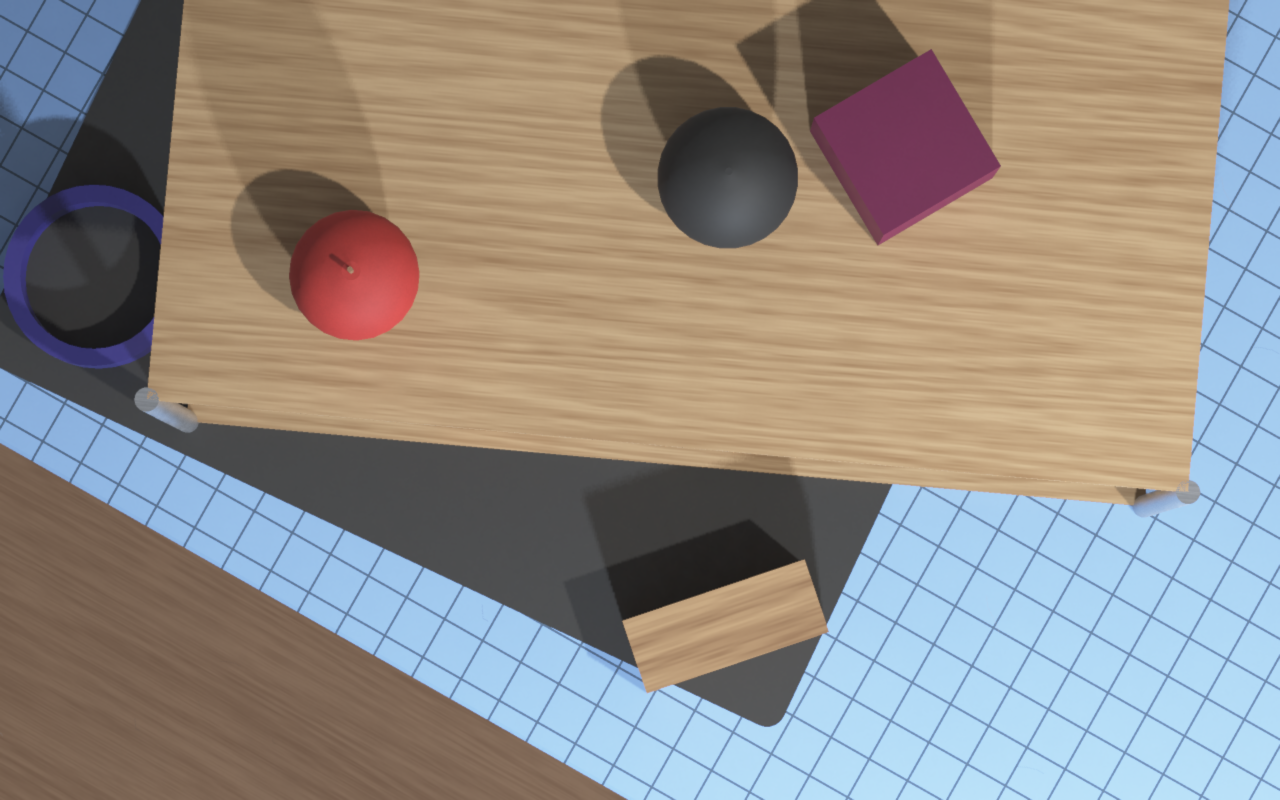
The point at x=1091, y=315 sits 2.6 m from the camera.
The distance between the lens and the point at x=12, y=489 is 3.5 m.
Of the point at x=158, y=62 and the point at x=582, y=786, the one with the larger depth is the point at x=582, y=786.
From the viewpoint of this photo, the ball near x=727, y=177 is 2.5 m away.
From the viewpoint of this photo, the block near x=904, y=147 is 2.5 m away.
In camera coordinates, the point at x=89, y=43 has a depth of 2.8 m.
